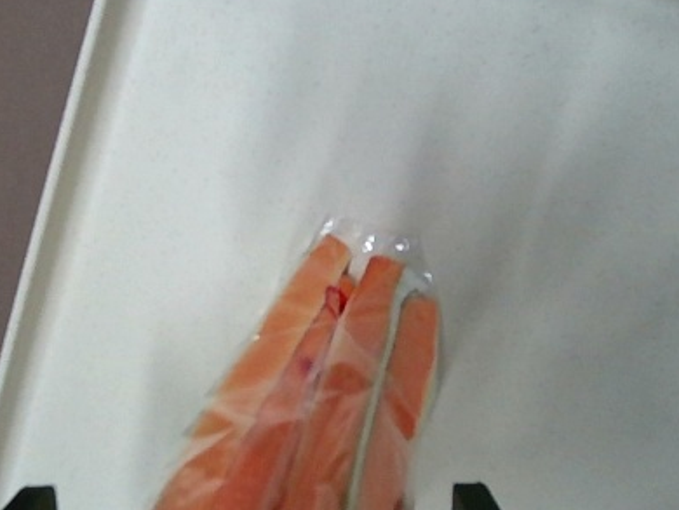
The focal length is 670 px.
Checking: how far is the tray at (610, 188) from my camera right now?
roughly 0.18 metres
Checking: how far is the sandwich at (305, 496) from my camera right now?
roughly 0.12 metres
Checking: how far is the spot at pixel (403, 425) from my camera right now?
roughly 0.15 metres
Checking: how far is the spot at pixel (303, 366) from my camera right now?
roughly 0.15 metres
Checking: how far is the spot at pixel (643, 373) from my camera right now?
roughly 0.19 metres
